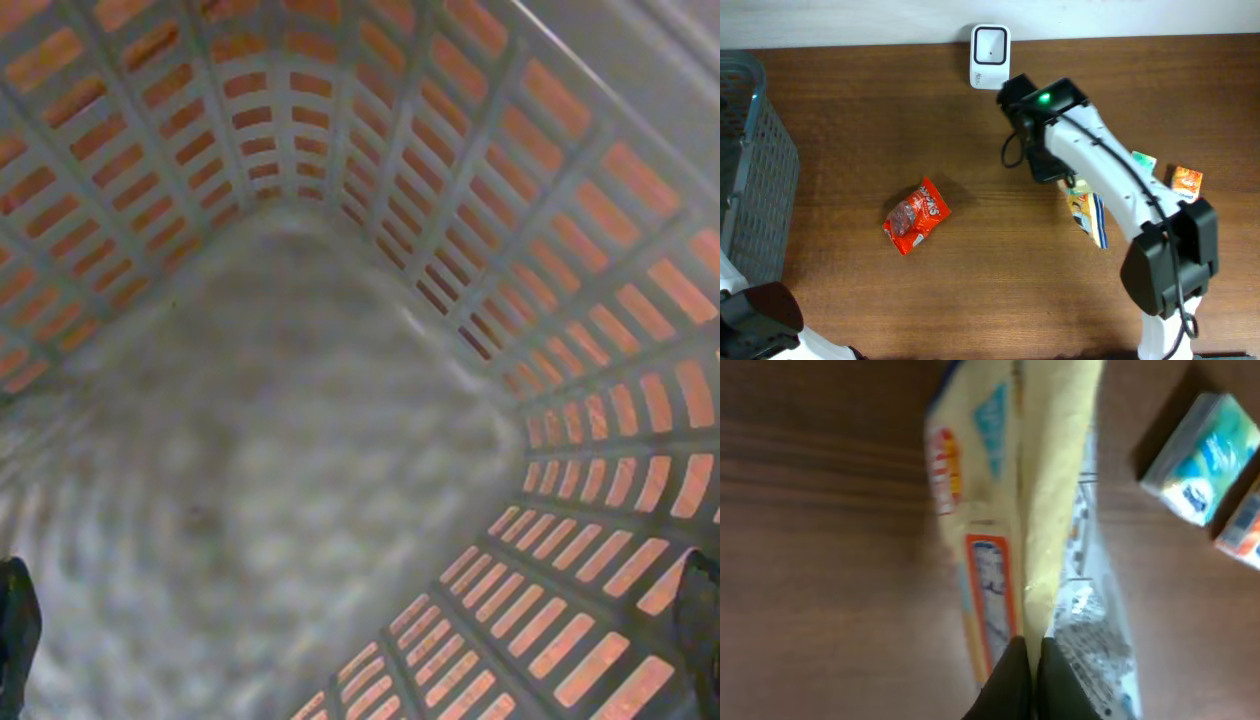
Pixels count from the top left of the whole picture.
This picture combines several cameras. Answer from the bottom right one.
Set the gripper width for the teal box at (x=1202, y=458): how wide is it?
The width of the teal box at (x=1202, y=458) is 52 millimeters.

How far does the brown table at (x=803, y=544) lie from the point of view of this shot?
Relative to the camera, the brown table at (x=803, y=544) sits at a depth of 193 millimeters.

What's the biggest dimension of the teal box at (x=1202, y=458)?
End to end, the teal box at (x=1202, y=458) spans about 79 millimeters.

